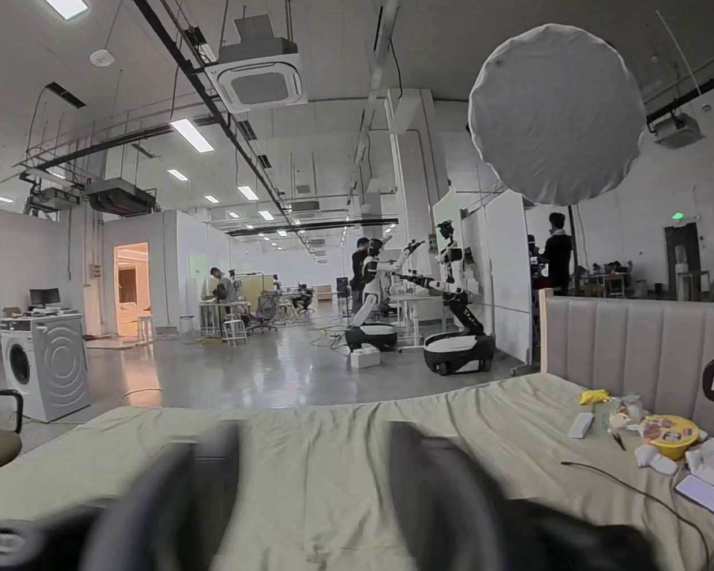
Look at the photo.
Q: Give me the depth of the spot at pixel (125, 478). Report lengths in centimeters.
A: 59.4 cm
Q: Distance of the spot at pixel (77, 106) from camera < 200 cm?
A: no
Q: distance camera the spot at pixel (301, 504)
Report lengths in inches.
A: 23.3 in
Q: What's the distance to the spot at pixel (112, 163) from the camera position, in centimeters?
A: 564.9 cm
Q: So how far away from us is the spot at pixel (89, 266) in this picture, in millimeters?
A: 5719 mm
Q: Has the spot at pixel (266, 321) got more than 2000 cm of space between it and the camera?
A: no
